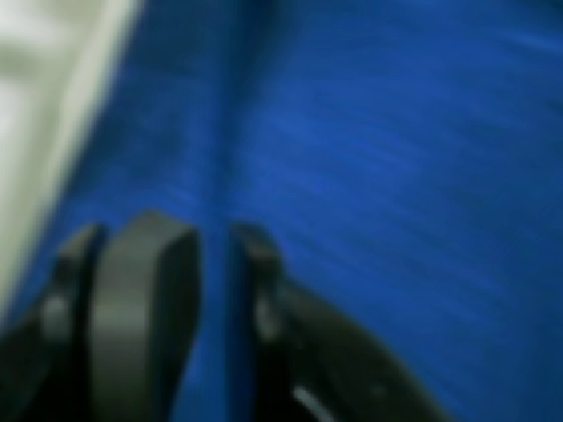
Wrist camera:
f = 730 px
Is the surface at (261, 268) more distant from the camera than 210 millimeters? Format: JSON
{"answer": false}
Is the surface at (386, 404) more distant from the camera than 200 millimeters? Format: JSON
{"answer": false}
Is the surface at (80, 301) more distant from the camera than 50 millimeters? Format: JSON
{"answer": true}
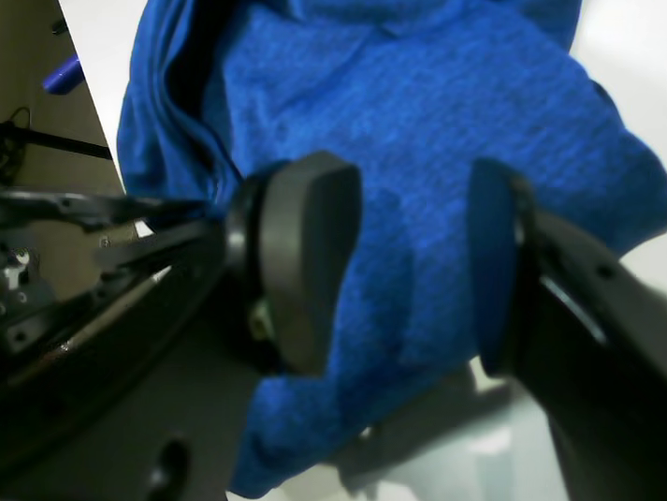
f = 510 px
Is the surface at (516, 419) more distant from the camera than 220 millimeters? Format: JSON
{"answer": false}
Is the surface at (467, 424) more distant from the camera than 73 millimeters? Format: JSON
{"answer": true}
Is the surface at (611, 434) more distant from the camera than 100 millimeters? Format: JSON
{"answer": false}
